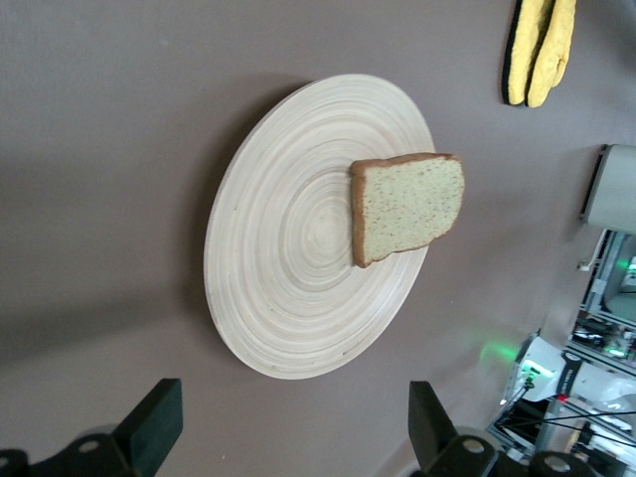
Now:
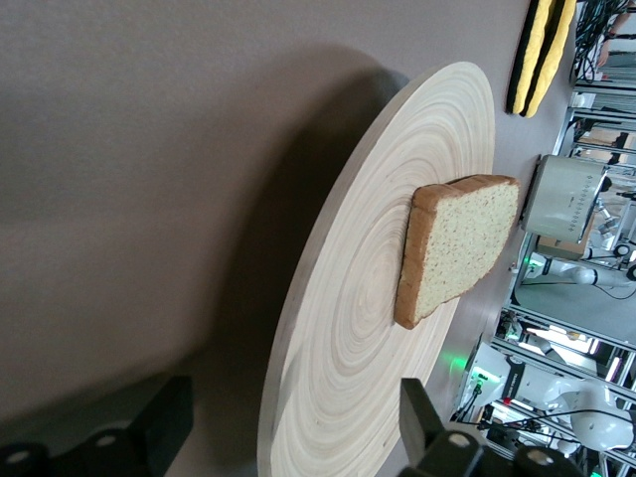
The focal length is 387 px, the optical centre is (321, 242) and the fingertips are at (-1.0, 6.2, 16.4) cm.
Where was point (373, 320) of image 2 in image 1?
[327, 255]
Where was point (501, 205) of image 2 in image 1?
[441, 176]
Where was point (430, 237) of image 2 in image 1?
[365, 195]
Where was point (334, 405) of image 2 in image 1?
[290, 306]
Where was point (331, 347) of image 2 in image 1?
[281, 261]
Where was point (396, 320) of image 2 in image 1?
[355, 262]
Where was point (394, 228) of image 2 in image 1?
[335, 188]
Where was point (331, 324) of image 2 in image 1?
[277, 244]
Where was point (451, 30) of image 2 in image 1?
[385, 45]
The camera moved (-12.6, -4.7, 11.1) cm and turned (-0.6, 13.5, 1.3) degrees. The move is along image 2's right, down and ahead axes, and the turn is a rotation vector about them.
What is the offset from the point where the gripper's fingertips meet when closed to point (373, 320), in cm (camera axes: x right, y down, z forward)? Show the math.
Same point in image 1: (327, 255)
Lens distortion: small
Without the rotation = (327, 255) rotated by (0.6, -13.5, -1.3) degrees = (235, 252)
Parallax in x = 235 − 373 = -138 px
Pixels from centre = 235 − 321 = -86 px
Depth = (focal length × move right − pixels from centre × move ahead) ÷ parallax = (387 × (-12.6) − (-86) × 11.1) ÷ (-138) = (-4876.2 − (-954.6)) ÷ (-138) = -3921.6 ÷ (-138) = 28.4 cm
Right of the camera = (x − centre x) × depth ÷ focal length = (373 − 321) × 28.4 ÷ 387 = 3.8 cm
Down from the camera = (y − centre y) × depth ÷ focal length = (320 − 242) × 28.4 ÷ 387 = 5.7 cm
Offset = (right, down, depth) − fingertips = (3.8, 5.7, 28.4) − (-1.0, 6.2, 16.4) = (4.8, -0.5, 12.0) cm
Is that point where the fingertips would close? no
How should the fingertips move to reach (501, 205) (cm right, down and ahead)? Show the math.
Same point in image 1: (441, 176)
Lens distortion: small
Without the rotation = (441, 176) rotated by (0.6, -13.5, -1.3) degrees = (345, 173)
Parallax in x = 345 − 501 = -156 px
Pixels from centre = 345 − 321 = 24 px
Depth = (focal length × move right − pixels from centre × move ahead) ÷ parallax = (387 × (-12.6) − 24 × 11.1) ÷ (-156) = (-4876.2 − 266.4) ÷ (-156) = -5142.6 ÷ (-156) = 33.0 cm
Right of the camera ≈ 15.5 cm
Down from the camera ≈ -3.2 cm
Offset = (right, down, depth) − fingertips = (15.5, -3.2, 33.0) − (-1.0, 6.2, 16.4) = (16.5, -9.4, 16.6) cm
Is that point where the fingertips would close? no
